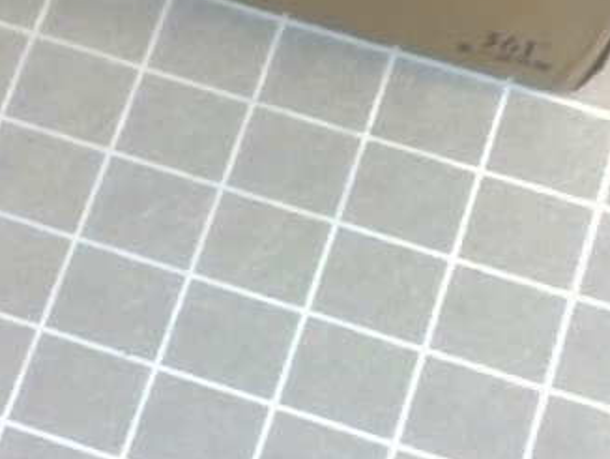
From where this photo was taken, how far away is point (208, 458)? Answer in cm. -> Maybe 42 centimetres.
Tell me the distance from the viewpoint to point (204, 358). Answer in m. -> About 0.44 metres from the camera.
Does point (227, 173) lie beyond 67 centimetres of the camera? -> No
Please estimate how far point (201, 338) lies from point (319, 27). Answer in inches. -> Just about 6 inches.
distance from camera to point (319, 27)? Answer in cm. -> 49 centimetres.
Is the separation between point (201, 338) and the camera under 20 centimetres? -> No
